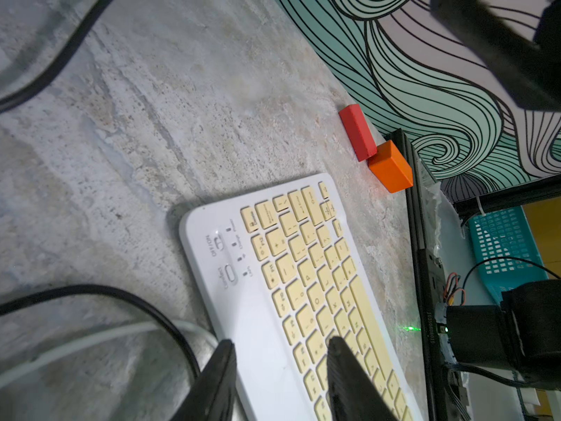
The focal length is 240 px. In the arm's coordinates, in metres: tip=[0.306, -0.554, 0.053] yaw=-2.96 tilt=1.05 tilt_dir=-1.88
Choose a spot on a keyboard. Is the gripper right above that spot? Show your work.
Keyboard: pixel (243, 313)
Going straight down, the gripper lands at: (239, 343)
Offset right in the picture ≈ 0.000 m
Offset up in the picture ≈ 0.013 m
Picture right, in the arm's axes = (cos(yaw), sin(yaw)) = (cos(-2.96), sin(-2.96)) = (-0.984, -0.181)
Picture up, in the arm's axes = (-sin(yaw), cos(yaw)) = (0.181, -0.984)
Move = offset right × picture right + offset up × picture up = 0.000 × (-0.984, -0.181) + 0.013 × (0.181, -0.984) = (0.002, -0.013) m
Goal = tip + move = (0.306, -0.554) + (0.002, -0.013) = (0.308, -0.567) m
Length of the move = √(0.002² + (-0.013)²) = 0.013 m
Lined up (within 0.02 m)? 0.013 < 0.02, so yes
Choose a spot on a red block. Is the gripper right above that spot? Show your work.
Red block: pixel (357, 131)
Going straight down, the gripper lands at: (239, 343)
Offset right in the picture ≈ 0.134 m
Offset up in the picture ≈ 0.195 m
Picture right, in the arm's axes = (cos(yaw), sin(yaw)) = (cos(-2.96), sin(-2.96)) = (-0.984, -0.181)
Picture up, in the arm's axes = (-sin(yaw), cos(yaw)) = (0.181, -0.984)
Move = offset right × picture right + offset up × picture up = 0.134 × (-0.984, -0.181) + 0.195 × (0.181, -0.984) = (-0.097, -0.216) m
Goal = tip + move = (0.306, -0.554) + (-0.097, -0.216) = (0.209, -0.770) m
Length of the move = √((-0.097)² + (-0.216)²) = 0.237 m
Lined up (within 0.02 m)? 0.237 ≥ 0.02, so no
